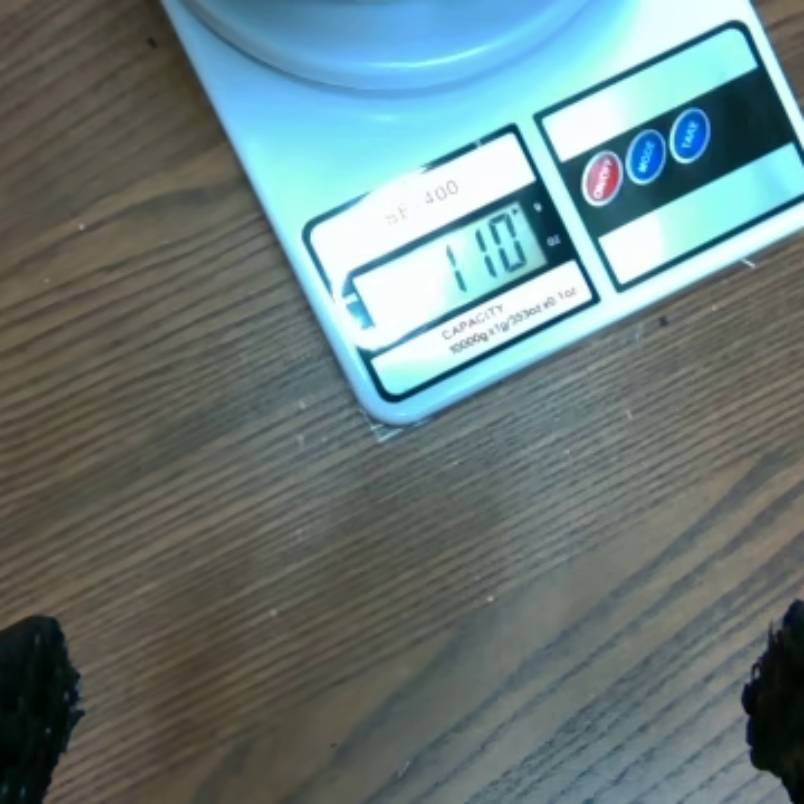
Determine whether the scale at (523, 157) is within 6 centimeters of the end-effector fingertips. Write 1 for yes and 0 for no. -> 0
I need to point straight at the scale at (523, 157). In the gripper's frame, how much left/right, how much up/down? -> right 2.7 centimeters / up 4.5 centimeters
